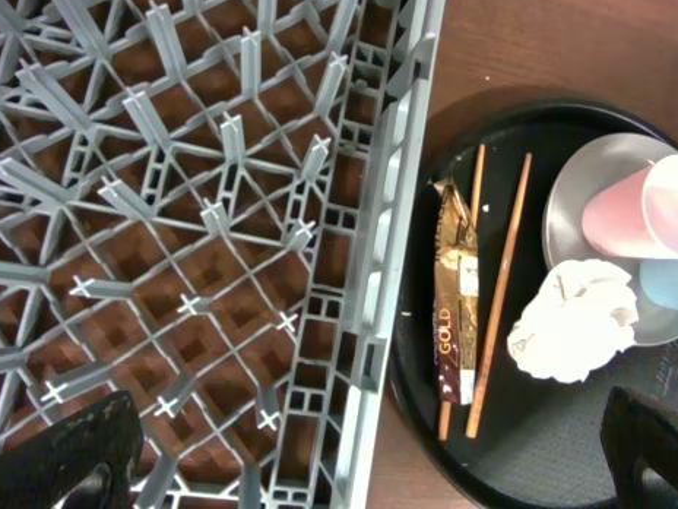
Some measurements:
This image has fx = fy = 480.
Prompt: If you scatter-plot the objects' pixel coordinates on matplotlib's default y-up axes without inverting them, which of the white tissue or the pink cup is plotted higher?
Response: the white tissue

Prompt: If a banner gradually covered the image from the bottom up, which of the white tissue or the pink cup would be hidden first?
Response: the white tissue

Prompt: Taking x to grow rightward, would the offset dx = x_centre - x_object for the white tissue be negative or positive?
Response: negative

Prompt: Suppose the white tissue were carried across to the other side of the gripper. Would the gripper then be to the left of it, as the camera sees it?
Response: no

